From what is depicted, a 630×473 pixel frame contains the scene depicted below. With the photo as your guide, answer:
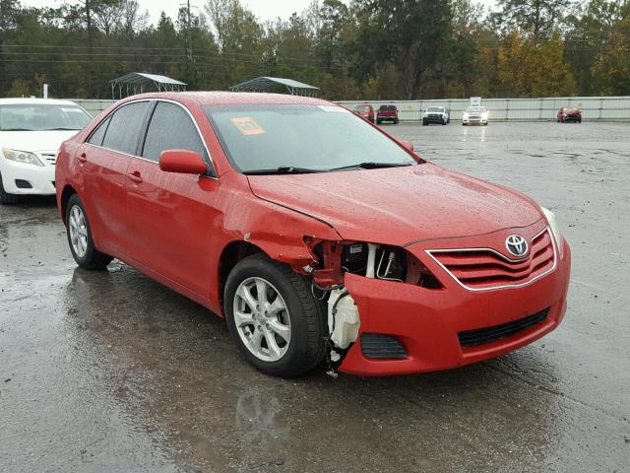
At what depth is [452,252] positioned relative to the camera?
3129 mm

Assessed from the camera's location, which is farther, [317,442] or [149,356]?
[149,356]

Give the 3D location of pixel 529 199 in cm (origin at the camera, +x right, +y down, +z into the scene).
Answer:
(141, -24, 414)

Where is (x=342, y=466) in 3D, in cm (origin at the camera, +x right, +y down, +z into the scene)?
(12, 101, 277)

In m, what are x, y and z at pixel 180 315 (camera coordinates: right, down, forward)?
(-0.99, 0.59, 4.66)

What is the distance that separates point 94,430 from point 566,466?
2.20m

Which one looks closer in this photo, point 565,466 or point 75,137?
point 565,466

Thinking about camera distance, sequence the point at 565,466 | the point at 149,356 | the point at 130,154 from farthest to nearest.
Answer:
the point at 130,154 → the point at 149,356 → the point at 565,466

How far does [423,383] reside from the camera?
11.6 ft

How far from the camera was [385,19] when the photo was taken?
68250mm

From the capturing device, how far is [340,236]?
3135 mm

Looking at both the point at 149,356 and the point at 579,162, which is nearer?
the point at 149,356

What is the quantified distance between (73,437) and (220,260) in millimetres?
1274

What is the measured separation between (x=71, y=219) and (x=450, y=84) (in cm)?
7390

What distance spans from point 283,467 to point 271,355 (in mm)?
890

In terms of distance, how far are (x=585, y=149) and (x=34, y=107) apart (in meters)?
16.5

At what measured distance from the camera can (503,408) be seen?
129 inches

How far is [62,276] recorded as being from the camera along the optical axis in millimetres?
5703

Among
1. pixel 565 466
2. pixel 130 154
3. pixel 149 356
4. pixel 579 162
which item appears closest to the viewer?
pixel 565 466

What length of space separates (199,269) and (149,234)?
72 centimetres

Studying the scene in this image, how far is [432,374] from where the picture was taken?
3650mm

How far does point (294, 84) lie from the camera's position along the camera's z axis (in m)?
48.2

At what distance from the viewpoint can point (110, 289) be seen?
17.4 feet
